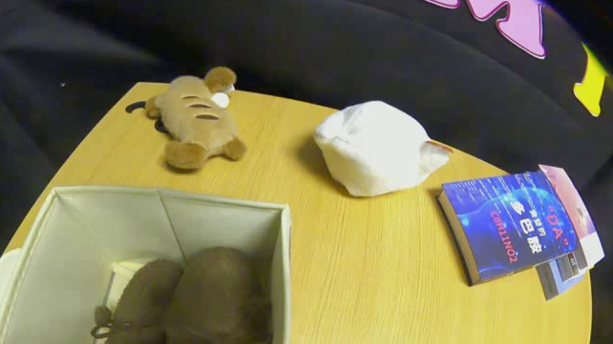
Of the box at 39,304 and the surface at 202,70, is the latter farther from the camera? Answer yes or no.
Yes.

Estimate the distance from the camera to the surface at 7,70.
0.488 m.

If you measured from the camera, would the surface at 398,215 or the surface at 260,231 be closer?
The surface at 260,231.

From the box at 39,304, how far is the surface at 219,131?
0.349 m.

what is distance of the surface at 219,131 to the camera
0.441 m.

